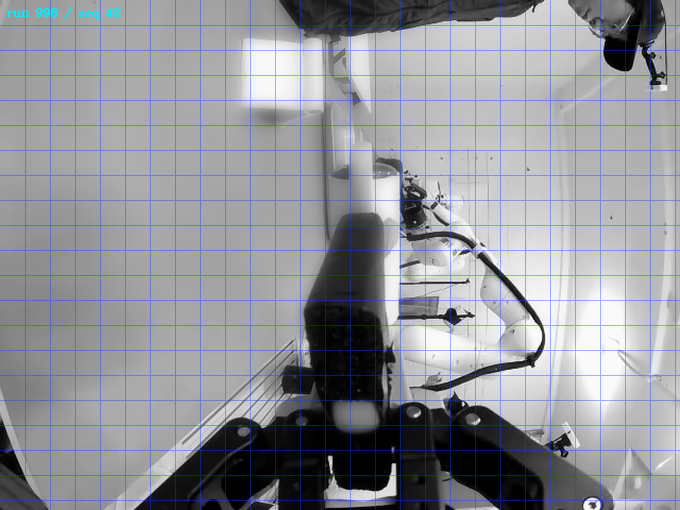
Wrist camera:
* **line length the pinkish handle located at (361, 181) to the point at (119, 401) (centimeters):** 25
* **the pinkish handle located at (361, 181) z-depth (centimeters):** 16
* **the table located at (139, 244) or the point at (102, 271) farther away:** table located at (139, 244)
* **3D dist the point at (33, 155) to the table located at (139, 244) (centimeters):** 12
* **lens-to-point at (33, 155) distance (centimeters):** 17
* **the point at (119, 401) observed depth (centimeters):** 25
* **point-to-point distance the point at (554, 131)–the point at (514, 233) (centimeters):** 116
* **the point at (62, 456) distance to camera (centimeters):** 18
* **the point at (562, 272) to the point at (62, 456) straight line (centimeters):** 417
